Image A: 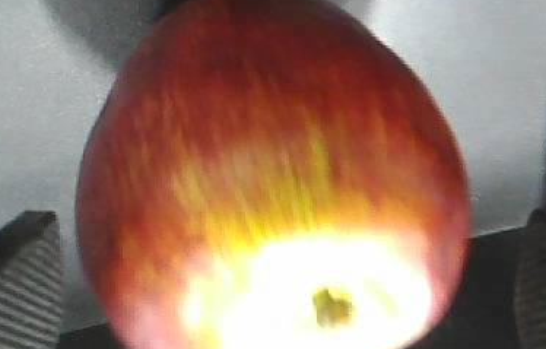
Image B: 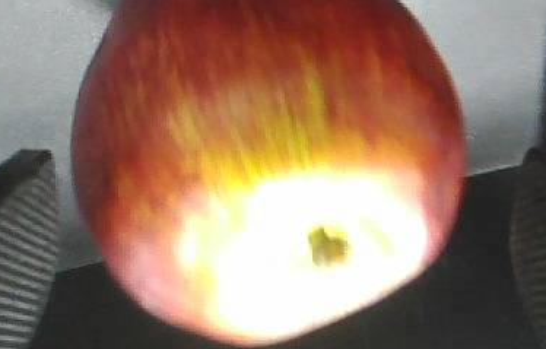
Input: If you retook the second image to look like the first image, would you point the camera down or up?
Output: up
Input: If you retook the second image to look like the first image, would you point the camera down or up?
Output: up
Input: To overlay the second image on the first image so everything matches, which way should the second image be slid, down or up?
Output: down
